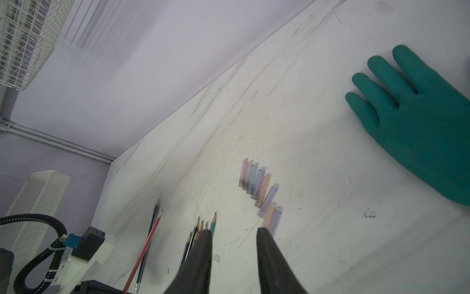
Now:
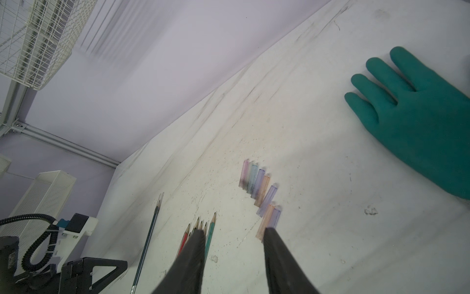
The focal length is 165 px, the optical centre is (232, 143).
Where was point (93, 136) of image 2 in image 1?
[85, 133]
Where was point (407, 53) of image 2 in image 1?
[410, 52]
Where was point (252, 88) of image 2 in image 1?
[249, 83]
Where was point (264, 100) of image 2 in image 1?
[262, 96]
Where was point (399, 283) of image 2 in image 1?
[396, 284]
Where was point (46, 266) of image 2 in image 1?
moved
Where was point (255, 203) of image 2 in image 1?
[255, 204]
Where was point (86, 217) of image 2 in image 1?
moved
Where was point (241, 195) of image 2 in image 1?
[241, 195]
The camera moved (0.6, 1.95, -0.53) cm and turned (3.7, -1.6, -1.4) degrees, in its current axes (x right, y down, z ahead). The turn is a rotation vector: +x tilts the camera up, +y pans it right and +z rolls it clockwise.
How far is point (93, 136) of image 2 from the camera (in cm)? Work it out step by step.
In image 1: (85, 133)
Lens distortion: small
Without the rotation = (85, 133) rotated by (-3.7, 1.6, 1.4) degrees = (94, 140)
Parallax in y = 140 - 136 = 4 px, too small to triangulate
Depth ~ 72.4 cm
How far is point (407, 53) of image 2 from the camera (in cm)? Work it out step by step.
In image 1: (410, 52)
Lens distortion: small, but non-square pixels can throw off triangulation
Depth ~ 20.1 cm
